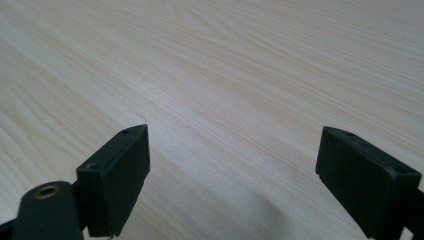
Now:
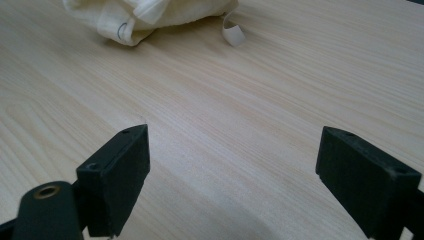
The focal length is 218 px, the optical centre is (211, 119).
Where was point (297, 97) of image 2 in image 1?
[303, 81]
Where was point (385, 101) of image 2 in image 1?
[396, 85]
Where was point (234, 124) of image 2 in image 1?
[237, 109]
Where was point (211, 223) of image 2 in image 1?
[214, 215]
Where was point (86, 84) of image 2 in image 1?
[76, 67]
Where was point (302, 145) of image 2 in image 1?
[310, 131]
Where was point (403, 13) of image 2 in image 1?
out of view
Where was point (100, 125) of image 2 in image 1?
[91, 111]
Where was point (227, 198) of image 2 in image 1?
[231, 188]
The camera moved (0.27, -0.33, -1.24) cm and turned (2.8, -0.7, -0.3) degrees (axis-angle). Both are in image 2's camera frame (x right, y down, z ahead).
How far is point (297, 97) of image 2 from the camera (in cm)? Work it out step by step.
Same point in image 1: (303, 81)
Lens distortion: small
Without the rotation = (303, 81) rotated by (-2.8, 0.7, 0.3) degrees = (306, 92)
Parallax in x = 306 − 297 = 9 px, too small to triangulate
Depth ≈ 19.9 cm
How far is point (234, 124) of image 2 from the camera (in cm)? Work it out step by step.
Same point in image 1: (237, 109)
Lens distortion: small
Without the rotation = (237, 109) rotated by (-2.8, 0.7, 0.3) degrees = (240, 120)
Parallax in x = 240 − 234 = 6 px, too small to triangulate
Depth ≈ 17.3 cm
